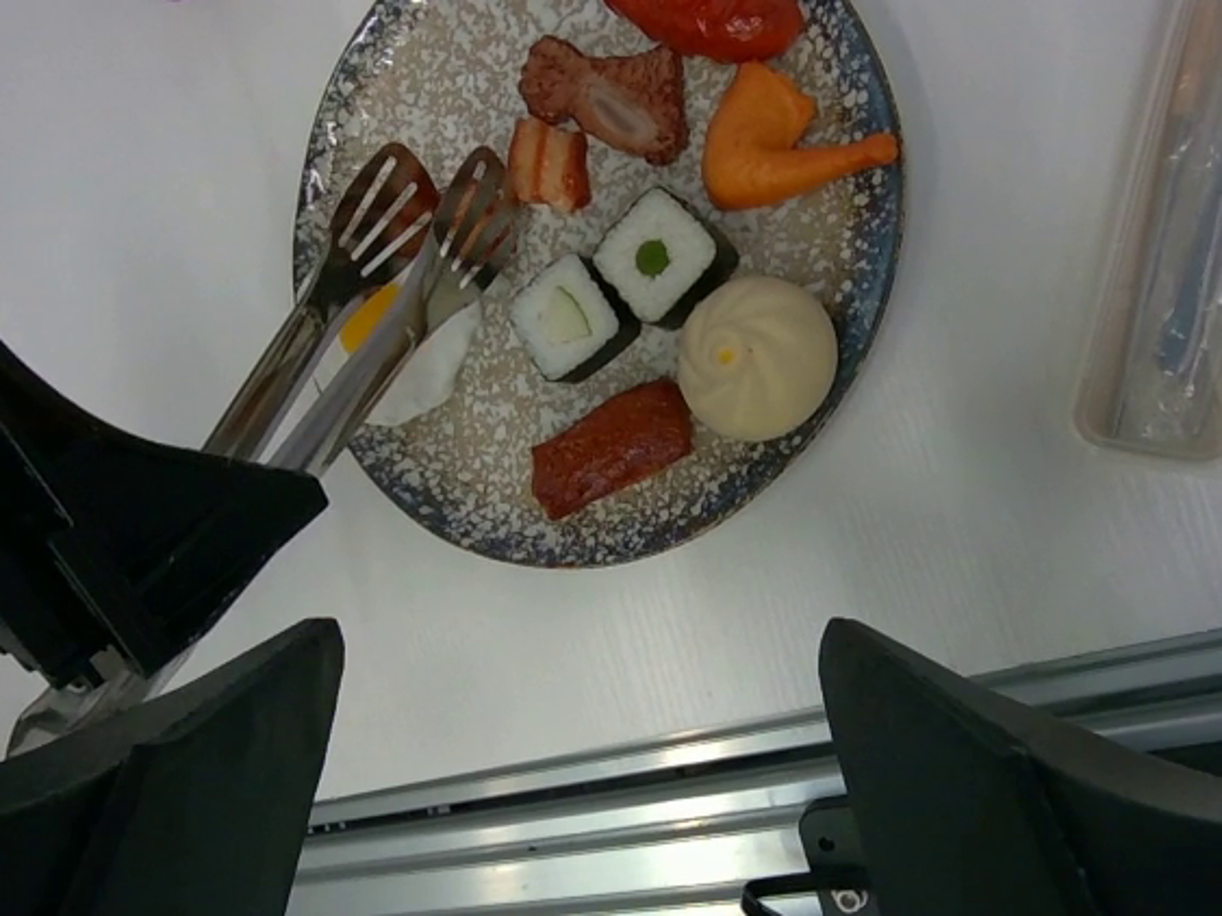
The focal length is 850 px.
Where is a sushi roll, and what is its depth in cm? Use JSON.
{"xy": [663, 259], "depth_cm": 32.0}
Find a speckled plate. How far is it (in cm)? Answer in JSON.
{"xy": [428, 74], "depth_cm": 37.8}
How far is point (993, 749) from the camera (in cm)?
8.7
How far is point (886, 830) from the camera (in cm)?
11.8
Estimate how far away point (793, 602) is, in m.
0.343
